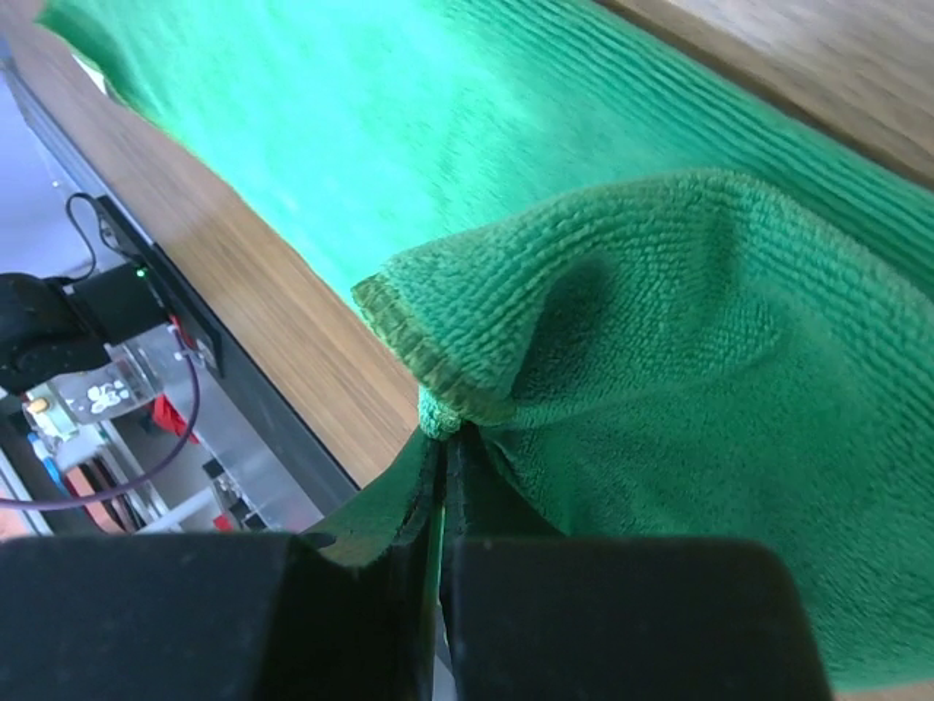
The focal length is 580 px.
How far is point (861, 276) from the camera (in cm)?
8.4
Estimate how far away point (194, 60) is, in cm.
22.6
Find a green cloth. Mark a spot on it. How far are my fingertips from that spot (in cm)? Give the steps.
Where the fingertips would meet: pixel (449, 429), depth ≈ 14.9 cm
Green cloth: pixel (682, 349), depth ≈ 10.6 cm
Ahead = object depth - fingertip depth = 10.6 - 14.9 = -4.3 cm
Right of the fingertips ≈ 4.4 cm
Down from the fingertips ≈ -2.0 cm
Total distance = √(ahead² + right² + down²) = √((-4.3)² + 4.4² + (-2.0)²) = 6.5 cm
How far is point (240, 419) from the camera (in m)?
0.581
